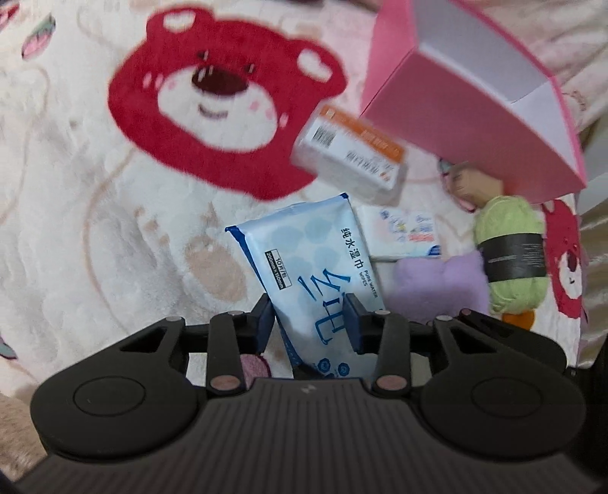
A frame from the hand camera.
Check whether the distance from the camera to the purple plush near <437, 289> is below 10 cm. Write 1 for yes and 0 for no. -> 0
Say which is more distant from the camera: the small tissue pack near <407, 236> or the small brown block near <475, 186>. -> the small brown block
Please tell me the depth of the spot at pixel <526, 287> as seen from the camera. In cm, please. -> 22 cm
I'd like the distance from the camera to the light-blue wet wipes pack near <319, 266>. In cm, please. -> 16 cm
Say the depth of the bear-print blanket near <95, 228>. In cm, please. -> 17 cm
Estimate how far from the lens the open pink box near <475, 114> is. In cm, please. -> 20 cm
